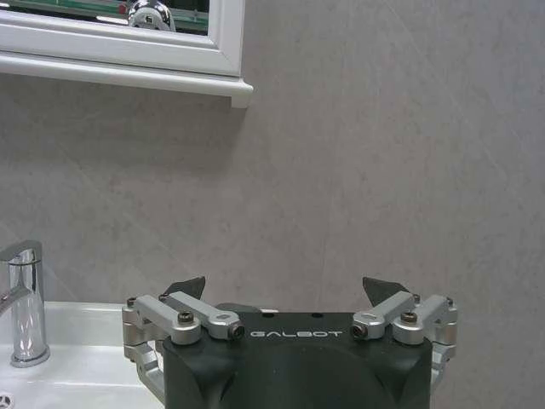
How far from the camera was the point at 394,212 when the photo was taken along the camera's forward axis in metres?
0.612

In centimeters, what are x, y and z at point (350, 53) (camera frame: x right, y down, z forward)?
(14.0, -26.4, 56.5)

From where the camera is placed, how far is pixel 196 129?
556mm

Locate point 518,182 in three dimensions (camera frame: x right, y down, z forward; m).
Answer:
(0.481, -0.046, 0.631)

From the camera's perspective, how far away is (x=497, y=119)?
60.9 centimetres

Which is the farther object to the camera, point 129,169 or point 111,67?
point 129,169

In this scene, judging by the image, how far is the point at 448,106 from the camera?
59.6 centimetres

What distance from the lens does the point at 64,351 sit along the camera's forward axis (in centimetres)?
53.8

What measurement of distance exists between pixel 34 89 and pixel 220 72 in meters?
0.317

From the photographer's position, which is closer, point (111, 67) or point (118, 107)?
point (111, 67)

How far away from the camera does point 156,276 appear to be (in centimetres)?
58.3

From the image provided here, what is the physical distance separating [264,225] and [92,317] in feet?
1.091

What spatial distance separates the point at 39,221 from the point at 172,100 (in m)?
0.302

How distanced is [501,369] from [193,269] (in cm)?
67.0

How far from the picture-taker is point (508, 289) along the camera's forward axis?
2.169ft

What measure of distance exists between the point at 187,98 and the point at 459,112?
0.486 metres

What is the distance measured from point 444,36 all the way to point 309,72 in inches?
9.95

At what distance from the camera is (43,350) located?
20.27 inches

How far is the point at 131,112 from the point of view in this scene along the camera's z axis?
1.776 feet

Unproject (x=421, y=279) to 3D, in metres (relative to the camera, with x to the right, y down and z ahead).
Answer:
(0.295, 0.140, 0.636)
